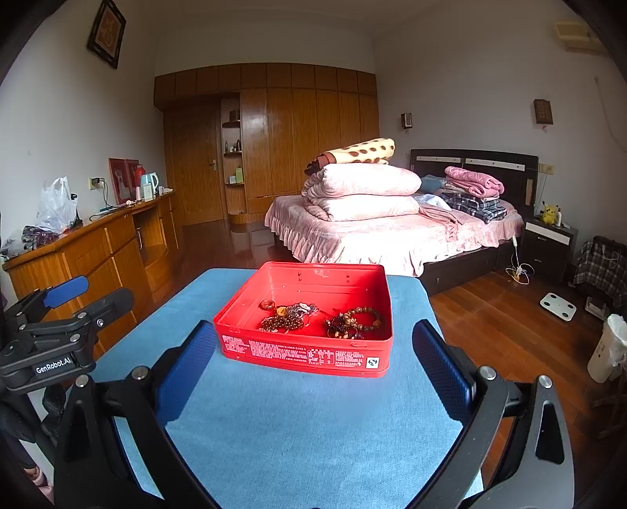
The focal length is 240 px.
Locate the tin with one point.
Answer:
(306, 352)

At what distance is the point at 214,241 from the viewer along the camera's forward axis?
9.349 feet

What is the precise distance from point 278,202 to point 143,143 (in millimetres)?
2156

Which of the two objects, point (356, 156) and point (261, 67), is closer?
point (356, 156)

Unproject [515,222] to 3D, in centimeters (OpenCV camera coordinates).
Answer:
(171.7, -29.1, 150.7)

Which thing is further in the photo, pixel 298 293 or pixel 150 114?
pixel 150 114

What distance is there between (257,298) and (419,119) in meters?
3.42

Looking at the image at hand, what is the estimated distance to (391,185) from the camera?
51.67 inches

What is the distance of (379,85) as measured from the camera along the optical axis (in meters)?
3.28

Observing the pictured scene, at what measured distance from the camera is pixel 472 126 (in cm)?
198.3

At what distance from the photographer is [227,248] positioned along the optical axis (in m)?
2.59

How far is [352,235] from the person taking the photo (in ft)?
3.64

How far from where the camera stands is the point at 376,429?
0.21 metres

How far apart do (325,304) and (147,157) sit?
11.166ft

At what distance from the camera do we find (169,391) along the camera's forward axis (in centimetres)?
6.4

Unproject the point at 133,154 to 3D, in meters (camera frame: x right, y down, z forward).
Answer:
(-2.163, -1.222, 2.077)

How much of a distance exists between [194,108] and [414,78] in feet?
11.32

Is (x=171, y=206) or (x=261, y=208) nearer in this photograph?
(x=171, y=206)
